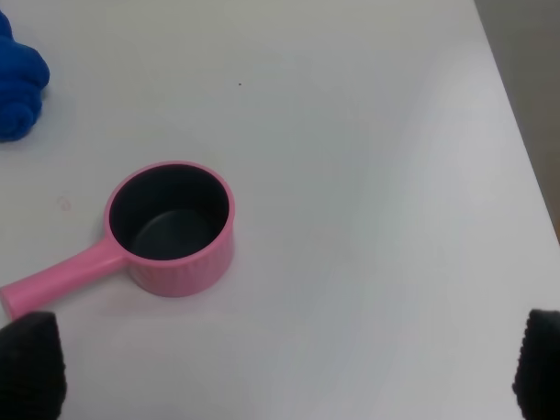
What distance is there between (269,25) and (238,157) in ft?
0.63

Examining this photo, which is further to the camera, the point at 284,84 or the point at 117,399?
the point at 284,84

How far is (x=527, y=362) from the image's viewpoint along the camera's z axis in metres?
0.12

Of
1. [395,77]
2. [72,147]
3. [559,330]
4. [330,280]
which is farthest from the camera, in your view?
[395,77]

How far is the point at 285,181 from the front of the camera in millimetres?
464

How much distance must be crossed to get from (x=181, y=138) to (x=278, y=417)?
25.3 centimetres

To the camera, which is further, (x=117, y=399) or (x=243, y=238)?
(x=243, y=238)

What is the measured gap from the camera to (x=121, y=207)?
0.38m

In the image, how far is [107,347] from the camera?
1.220 feet

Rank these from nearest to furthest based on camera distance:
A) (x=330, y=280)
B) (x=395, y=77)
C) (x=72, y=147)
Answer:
(x=330, y=280)
(x=72, y=147)
(x=395, y=77)

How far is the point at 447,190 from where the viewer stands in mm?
466

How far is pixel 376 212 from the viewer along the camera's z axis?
44.9 cm

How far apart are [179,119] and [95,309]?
19.3cm

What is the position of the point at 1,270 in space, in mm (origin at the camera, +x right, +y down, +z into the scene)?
(-197, 43, 402)

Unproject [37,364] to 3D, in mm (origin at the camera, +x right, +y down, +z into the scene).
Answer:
(-46, 29, 107)

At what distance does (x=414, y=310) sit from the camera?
1.302 feet

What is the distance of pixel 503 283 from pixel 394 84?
0.745 ft

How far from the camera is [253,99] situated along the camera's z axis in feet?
1.72

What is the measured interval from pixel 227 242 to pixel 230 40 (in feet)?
0.90

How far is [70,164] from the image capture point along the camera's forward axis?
465 millimetres

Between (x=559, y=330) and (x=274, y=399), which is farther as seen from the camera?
(x=274, y=399)

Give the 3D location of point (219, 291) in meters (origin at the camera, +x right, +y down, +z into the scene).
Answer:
(-0.043, 0.058, 0.400)

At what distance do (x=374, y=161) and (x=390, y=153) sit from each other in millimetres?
19
